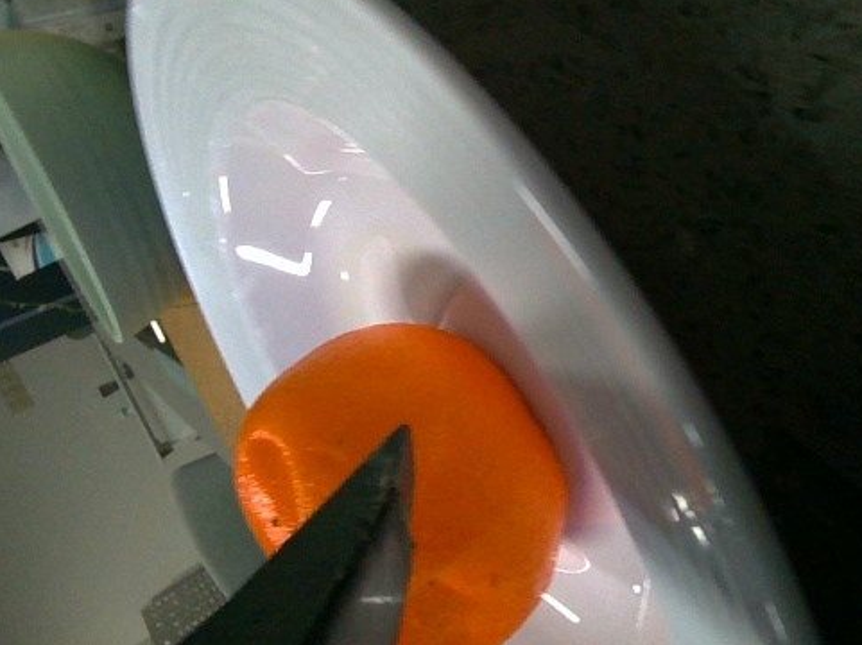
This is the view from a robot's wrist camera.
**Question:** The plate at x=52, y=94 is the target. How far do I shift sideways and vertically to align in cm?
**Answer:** left: 17.0, up: 0.3

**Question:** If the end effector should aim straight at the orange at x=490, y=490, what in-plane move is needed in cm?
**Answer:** left: 1.2, down: 2.5

